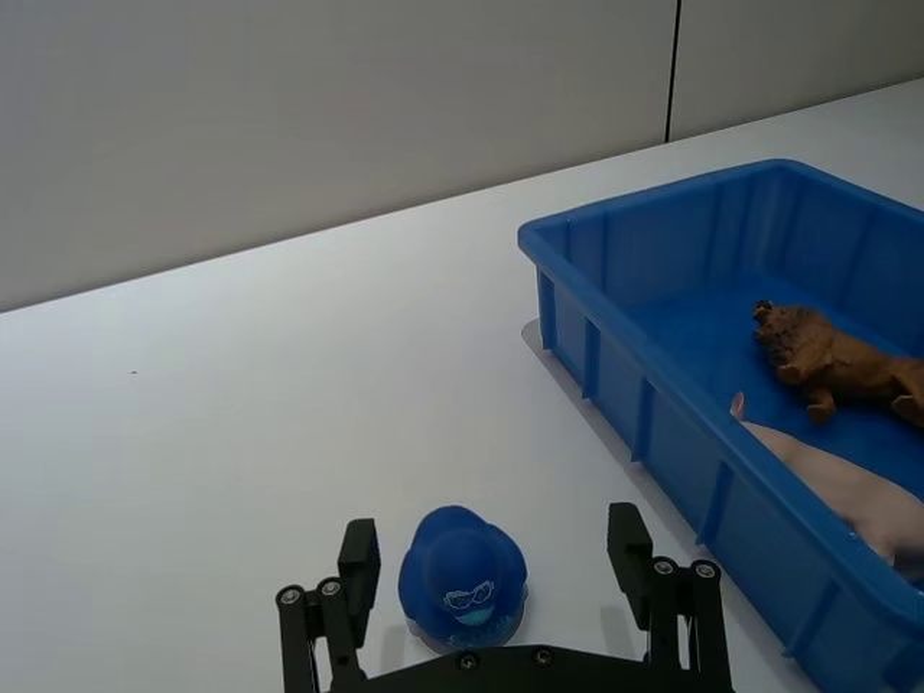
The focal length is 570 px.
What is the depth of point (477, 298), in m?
0.380
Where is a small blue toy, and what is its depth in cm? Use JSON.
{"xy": [462, 571], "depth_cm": 17.7}
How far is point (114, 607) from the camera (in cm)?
22.7
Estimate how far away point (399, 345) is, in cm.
34.8
